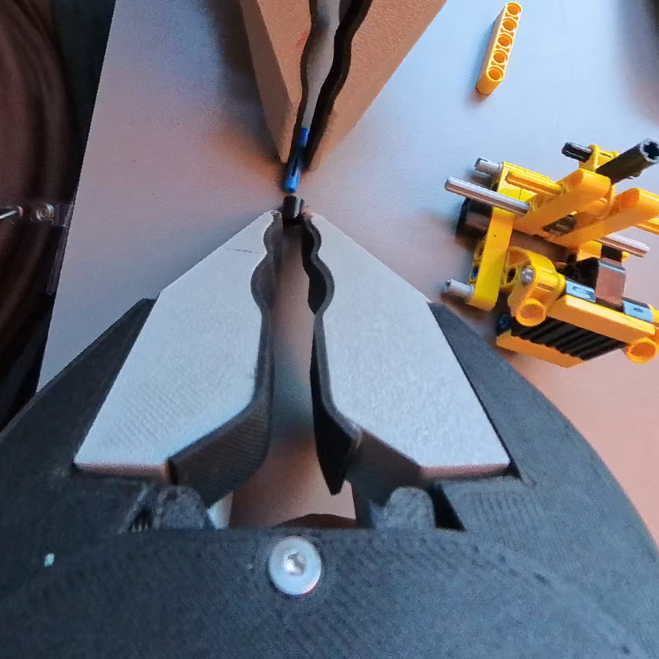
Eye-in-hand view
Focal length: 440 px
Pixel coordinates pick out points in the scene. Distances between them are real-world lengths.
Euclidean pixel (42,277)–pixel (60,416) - 196 mm
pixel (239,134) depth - 150 mm
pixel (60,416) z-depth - 70 mm
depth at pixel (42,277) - 225 mm
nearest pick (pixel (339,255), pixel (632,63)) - pixel (339,255)
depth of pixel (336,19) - 160 mm
